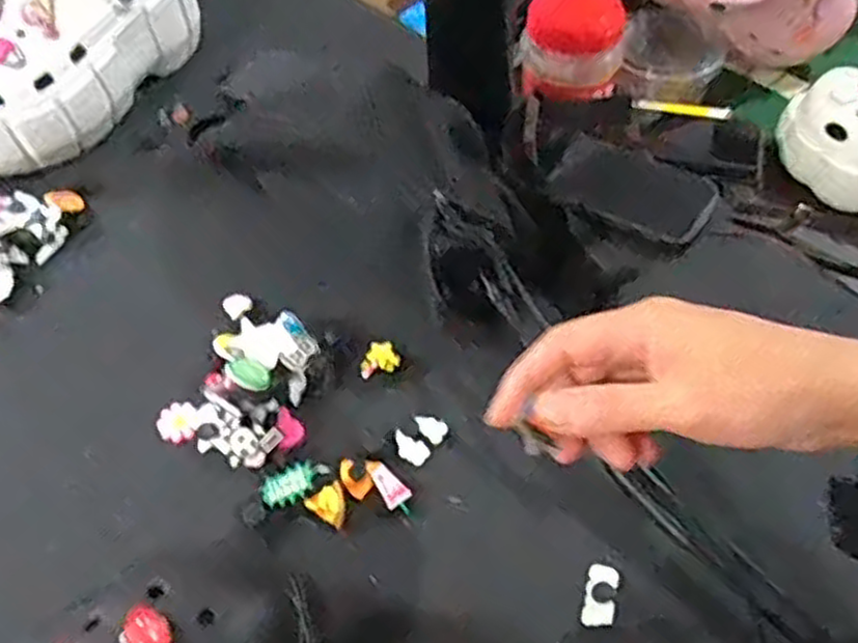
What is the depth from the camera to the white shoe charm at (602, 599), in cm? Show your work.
Opposite edges: (605, 563), (595, 628)
Physical size parallel to the image plane: about 3.3 cm
Apparent size = sqrt((605 - 595)^2 + (628 - 563)^2) = 66 px
Focal length: about 780 px
Distance = focal length * physical size / apparent size = 780 * 3.3 / 66 = 39.0 cm
